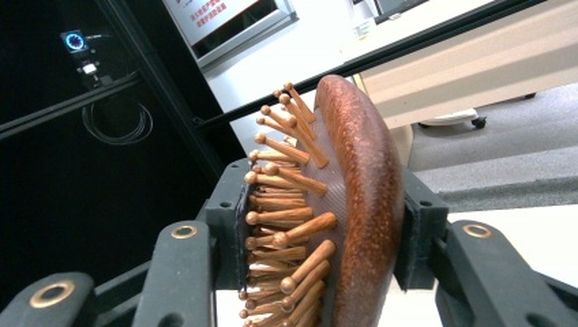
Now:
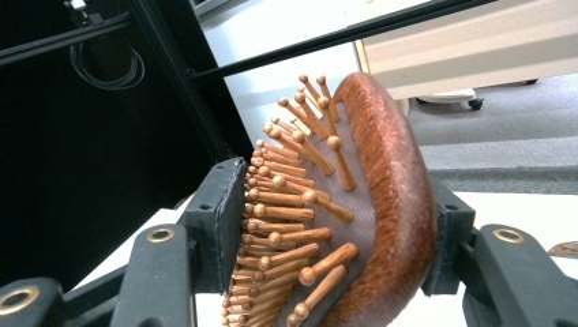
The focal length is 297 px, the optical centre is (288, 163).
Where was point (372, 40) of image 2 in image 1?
[370, 72]
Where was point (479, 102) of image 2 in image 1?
[482, 121]
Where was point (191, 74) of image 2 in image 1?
[197, 122]
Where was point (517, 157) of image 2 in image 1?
[533, 170]
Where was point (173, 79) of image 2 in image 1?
[181, 129]
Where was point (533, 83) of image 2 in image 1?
[532, 97]
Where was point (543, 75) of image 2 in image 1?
[541, 88]
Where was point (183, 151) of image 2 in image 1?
[194, 199]
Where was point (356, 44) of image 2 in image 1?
[354, 78]
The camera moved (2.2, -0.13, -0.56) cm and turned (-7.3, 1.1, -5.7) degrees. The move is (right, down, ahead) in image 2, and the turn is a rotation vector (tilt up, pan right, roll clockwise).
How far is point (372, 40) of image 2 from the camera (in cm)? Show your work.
Same point in image 1: (370, 72)
Lens distortion: small
Without the rotation = (370, 72) rotated by (7.3, -1.1, 5.7) degrees = (379, 38)
Shift in x = 379 - 372 = 7 px, too small to triangulate
Depth: about 117.3 cm
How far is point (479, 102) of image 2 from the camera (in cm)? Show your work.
Same point in image 1: (482, 121)
Lens distortion: small
Without the rotation = (482, 121) rotated by (7.3, -1.1, 5.7) degrees = (483, 102)
Shift in x = 483 - 479 = 4 px, too small to triangulate
Depth: about 156.2 cm
